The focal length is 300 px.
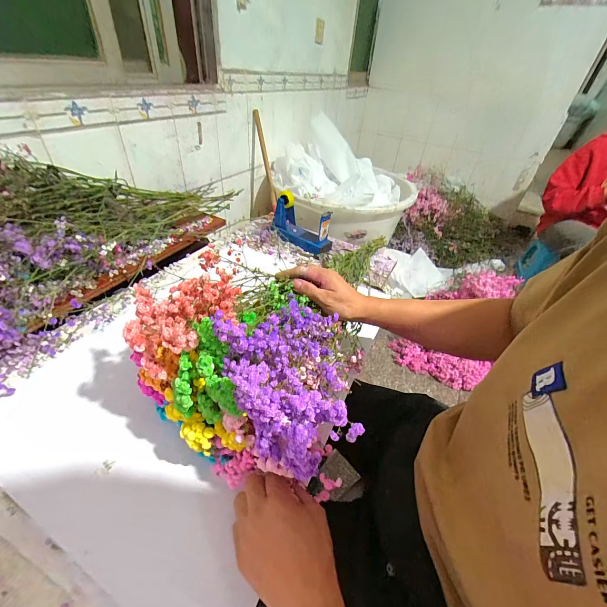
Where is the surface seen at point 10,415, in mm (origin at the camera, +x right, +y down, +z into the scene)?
(-417, 159, 422)

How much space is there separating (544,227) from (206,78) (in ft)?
6.659

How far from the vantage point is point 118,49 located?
2.774 ft

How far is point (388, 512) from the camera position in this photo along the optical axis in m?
0.470

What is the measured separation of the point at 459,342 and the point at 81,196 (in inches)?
34.86

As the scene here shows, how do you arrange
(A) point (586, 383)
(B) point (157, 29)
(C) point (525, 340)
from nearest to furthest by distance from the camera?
(A) point (586, 383), (C) point (525, 340), (B) point (157, 29)

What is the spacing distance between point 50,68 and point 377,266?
934mm

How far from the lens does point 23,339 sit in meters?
0.513

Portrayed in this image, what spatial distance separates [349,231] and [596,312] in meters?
1.180

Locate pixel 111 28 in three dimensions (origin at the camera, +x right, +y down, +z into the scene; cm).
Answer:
(-52.1, -74.9, 80.7)

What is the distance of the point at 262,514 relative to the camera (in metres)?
0.280

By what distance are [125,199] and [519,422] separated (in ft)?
3.303

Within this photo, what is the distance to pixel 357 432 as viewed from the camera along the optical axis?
0.940 ft

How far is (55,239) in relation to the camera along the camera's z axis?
1.969 ft

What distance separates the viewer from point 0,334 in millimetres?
435

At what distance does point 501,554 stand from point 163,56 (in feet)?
4.748

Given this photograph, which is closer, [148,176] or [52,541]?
[52,541]

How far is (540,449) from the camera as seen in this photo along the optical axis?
0.721 feet

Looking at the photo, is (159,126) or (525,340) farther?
(159,126)

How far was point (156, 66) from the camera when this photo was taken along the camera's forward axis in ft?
3.292

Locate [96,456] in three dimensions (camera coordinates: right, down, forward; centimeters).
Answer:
(-27.0, 19.9, 38.6)

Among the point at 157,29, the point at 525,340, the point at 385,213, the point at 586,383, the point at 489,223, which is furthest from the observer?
the point at 489,223

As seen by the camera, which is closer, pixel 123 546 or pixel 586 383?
pixel 586 383
